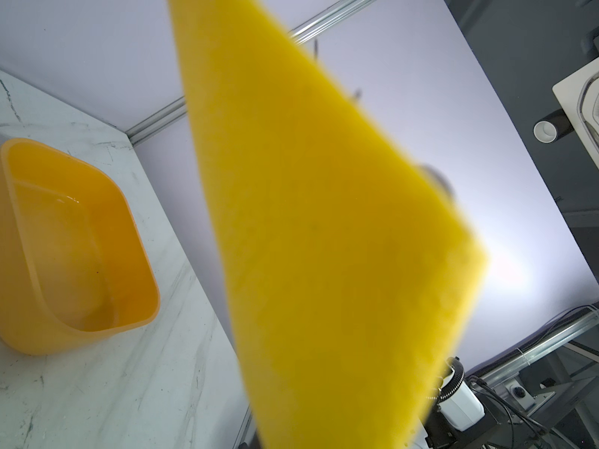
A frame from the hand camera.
Which is farther out, the surface at column 126, row 258 or the surface at column 195, row 220?
surface at column 195, row 220
What's the distance from my viewpoint to the surface at column 489, row 176 in inches? Round it. Leave out the unit.
27
Distance, the surface at column 195, row 220 to the surface at column 578, row 94 in inches? Round it. Leave out the unit.
89
Which is the more faraway one, the surface at column 297, row 31 or the surface at column 578, row 94?
surface at column 578, row 94
For this image, determine the depth of the surface at column 189, row 163. Give it in inches. Round it. Leave out the unit.
29
What distance separates the surface at column 10, row 177 from the camera in inches? Round it. Leave out the unit.
11
How far from the surface at column 10, row 177 is the surface at column 126, row 258 in inches? Round it. Leave out the unit.
7
